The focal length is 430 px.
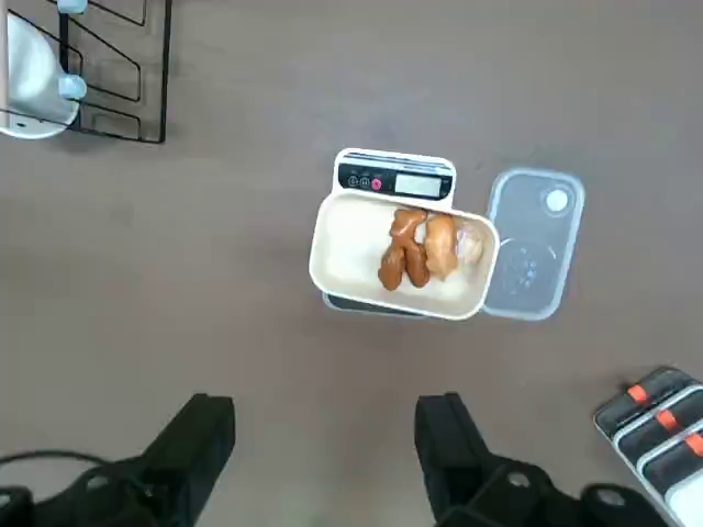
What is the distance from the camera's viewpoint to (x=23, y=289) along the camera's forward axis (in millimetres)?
591

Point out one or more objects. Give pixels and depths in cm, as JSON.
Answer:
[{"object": "scale", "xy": [395, 181], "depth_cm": 52.0}, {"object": "box", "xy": [658, 423], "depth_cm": 51.4}, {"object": "cream bowl", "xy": [342, 258], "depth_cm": 52.7}]

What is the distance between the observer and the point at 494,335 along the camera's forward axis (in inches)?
22.57

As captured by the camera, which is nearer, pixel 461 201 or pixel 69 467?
pixel 461 201

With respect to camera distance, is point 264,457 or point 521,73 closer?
point 521,73

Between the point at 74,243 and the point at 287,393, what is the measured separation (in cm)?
35.8

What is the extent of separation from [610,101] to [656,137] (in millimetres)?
73

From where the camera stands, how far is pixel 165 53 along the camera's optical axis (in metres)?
0.52

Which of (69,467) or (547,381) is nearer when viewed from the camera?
(547,381)

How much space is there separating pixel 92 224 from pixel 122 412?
0.28m

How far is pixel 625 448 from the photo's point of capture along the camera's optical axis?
20.71 inches

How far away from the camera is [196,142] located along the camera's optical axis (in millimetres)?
538

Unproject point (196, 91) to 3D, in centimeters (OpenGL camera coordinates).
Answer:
(-19.7, 22.0, -52.5)

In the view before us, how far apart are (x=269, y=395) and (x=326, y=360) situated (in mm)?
100

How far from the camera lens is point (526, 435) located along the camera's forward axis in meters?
0.60

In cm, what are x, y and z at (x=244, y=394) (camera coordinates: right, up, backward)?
(-15.9, -18.2, -60.9)

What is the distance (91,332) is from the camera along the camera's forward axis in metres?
0.60

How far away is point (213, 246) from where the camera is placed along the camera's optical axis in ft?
1.85
